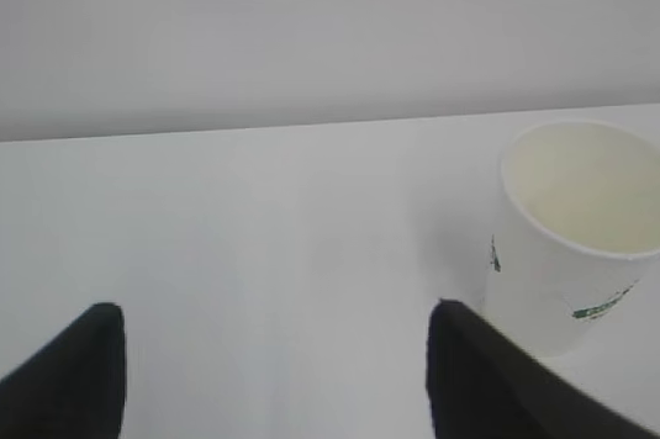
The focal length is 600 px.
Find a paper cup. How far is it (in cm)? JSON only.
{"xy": [587, 253], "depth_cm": 25.7}
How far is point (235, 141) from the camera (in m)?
0.491
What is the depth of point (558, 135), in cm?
31.4
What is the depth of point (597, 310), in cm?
30.2
